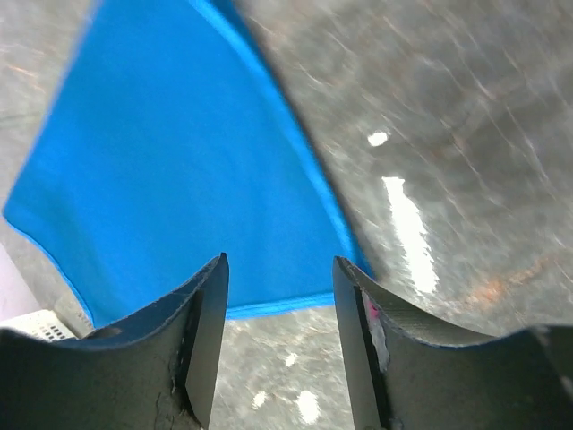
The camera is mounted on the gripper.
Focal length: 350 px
need to line the fingers up with the blue fabric at (x=172, y=160), which way, left or right? -> Left
how much further forward from the fingertips to the blue fabric at (x=172, y=160)
No need to be exact. -> 123 millimeters
